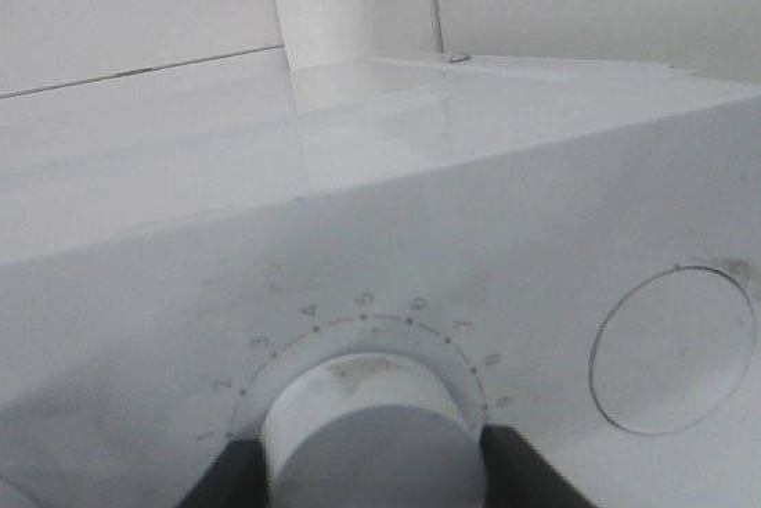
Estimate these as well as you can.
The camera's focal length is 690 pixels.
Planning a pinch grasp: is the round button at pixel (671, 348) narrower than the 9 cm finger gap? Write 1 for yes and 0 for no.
1

